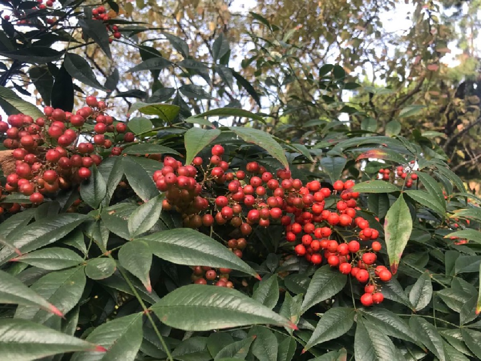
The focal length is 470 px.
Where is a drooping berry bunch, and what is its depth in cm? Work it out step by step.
Pixel: (272, 208)
Edges: (155, 173), (390, 273)
Span in pixels = sqrt((390 - 155)**2 + (273 - 173)**2) = 255 px
Actual span ~ 18.3 cm
Depth = focal length * actual span / span in pixels = 470 * 18.3 / 255 = 33.7 cm
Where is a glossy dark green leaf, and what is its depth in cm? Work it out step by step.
Pixel: (213, 309)
Edges: (152, 305), (291, 323)
Span in pixels = sqrt((291 - 152)**2 + (323 - 305)**2) = 140 px
Actual span ~ 7.0 cm
Depth = focal length * actual span / span in pixels = 470 * 7.0 / 140 = 23.5 cm
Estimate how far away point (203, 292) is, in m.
0.245
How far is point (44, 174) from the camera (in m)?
0.299
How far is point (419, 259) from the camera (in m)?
0.360
